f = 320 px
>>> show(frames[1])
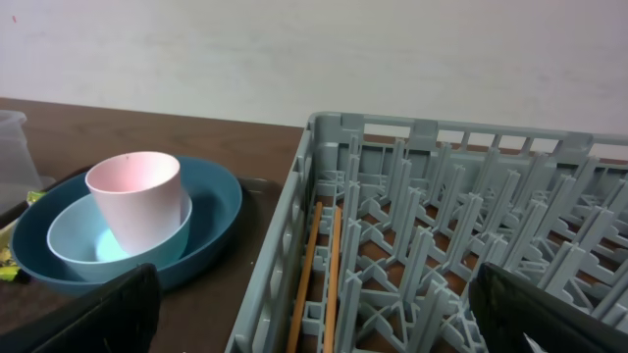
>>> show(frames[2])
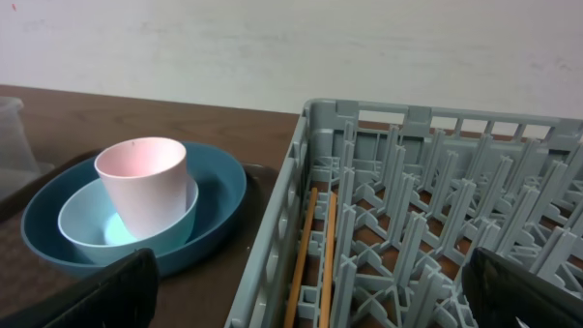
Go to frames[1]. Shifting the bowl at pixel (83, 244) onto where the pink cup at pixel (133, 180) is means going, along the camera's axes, 3.7 cm to the right, 5.9 cm up and 1.8 cm forward.
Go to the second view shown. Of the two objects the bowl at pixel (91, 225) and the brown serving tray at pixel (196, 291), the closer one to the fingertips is the brown serving tray.
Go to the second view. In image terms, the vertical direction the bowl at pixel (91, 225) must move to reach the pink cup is up.
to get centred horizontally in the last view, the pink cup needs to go right.
